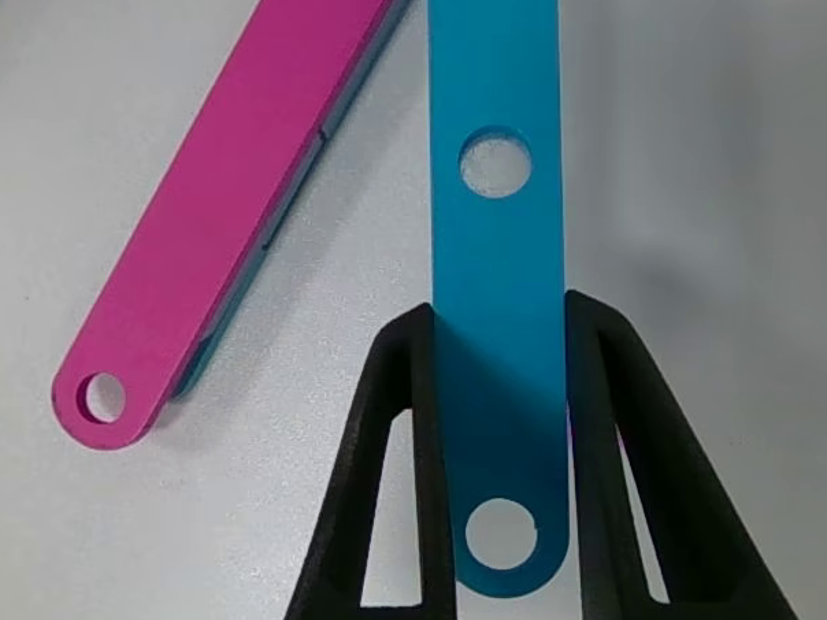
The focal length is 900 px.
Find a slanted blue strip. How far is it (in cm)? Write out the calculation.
Pixel: (474, 0)
Opposite edges: (433, 232), (561, 229)
Apparent size = √((561 - 433)² + (232 - 229)²) = 128 px
Real size ≈ 1.8 cm
Depth = focal length · real size / apparent size = 900 · 1.8 / 128 = 12.7 cm
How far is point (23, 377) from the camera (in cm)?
17.6
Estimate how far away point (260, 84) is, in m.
0.16
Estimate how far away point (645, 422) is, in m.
0.11
